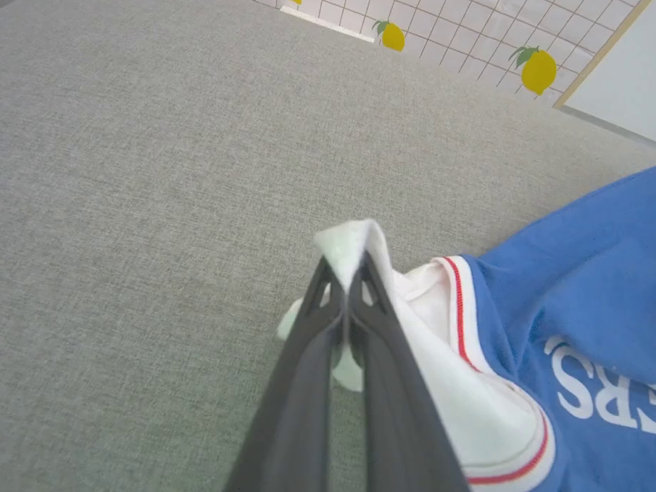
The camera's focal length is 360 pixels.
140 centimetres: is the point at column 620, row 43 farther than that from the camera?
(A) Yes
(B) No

(B)

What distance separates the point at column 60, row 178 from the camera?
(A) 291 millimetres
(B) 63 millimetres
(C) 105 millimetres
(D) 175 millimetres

(D)

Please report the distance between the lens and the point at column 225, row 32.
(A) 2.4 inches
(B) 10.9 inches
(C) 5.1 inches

(B)

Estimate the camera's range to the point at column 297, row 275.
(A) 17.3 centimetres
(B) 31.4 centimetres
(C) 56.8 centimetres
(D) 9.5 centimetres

(A)

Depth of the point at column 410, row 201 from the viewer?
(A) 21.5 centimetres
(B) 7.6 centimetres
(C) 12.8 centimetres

(A)

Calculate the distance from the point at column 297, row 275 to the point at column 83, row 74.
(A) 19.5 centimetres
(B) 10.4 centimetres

(A)

